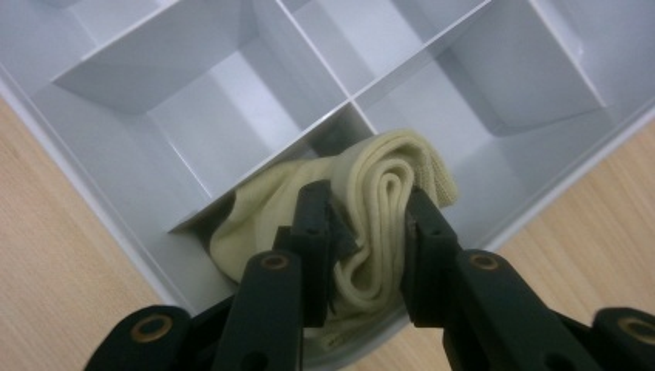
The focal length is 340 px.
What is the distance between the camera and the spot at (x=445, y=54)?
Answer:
about 18.1 centimetres
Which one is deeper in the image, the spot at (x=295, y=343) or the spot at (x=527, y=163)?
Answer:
the spot at (x=527, y=163)
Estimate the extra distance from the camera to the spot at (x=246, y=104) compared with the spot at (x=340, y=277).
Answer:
about 8.6 centimetres
